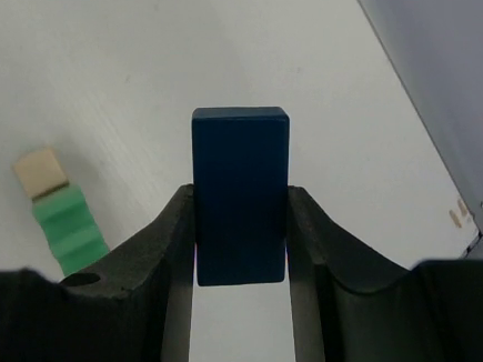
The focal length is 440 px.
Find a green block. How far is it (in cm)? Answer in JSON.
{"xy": [61, 213], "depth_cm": 29.6}
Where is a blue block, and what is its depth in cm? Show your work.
Pixel: (239, 144)
Edges: (194, 196), (285, 196)
Apparent size = 285 - 194 = 91 px
Physical size ≈ 2.8 cm
Depth = focal length * physical size / apparent size = 440 * 2.8 / 91 = 13.5 cm
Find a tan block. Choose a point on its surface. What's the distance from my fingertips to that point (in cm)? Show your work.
Where the fingertips would meet: at (245, 185), depth ≈ 14.9 cm
Tan block: at (39, 172), depth ≈ 31.1 cm
Ahead = object depth - fingertip depth = 31.1 - 14.9 = 16.2 cm
Right of the fingertips ≈ -14.9 cm
Down from the fingertips ≈ 1.1 cm
Total distance = sqrt(ahead^2 + right^2 + down^2) = sqrt(16.2^2 + (-14.9)^2 + 1.1^2) = 22.0 cm
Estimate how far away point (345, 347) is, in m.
0.065
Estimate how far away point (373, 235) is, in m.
0.496
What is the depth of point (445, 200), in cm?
54.6
